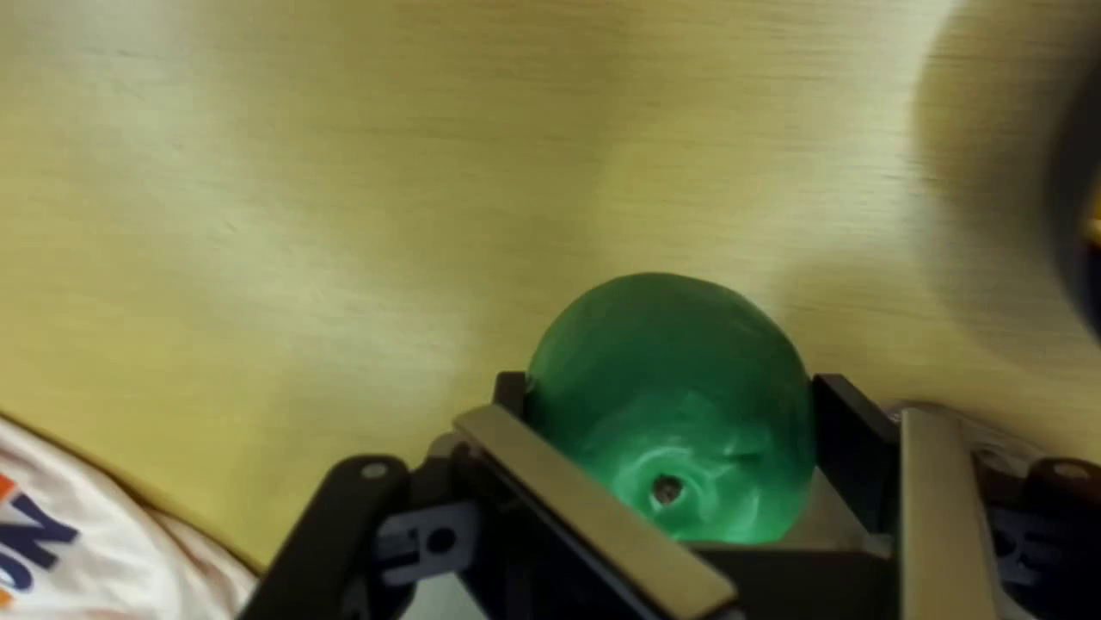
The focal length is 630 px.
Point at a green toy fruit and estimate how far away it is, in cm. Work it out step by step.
Pixel: (661, 362)
Edge pixels: (568, 306), (806, 499)
Size in pixels = √((806 − 568)² + (499 − 306)²) = 306 px
Physical size ≈ 6.9 cm
Depth = focal length × physical size ÷ size in pixels = 630 × 6.9 ÷ 306 = 14.2 cm
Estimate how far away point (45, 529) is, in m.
0.392
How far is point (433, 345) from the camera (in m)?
0.328
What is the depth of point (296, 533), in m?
0.092
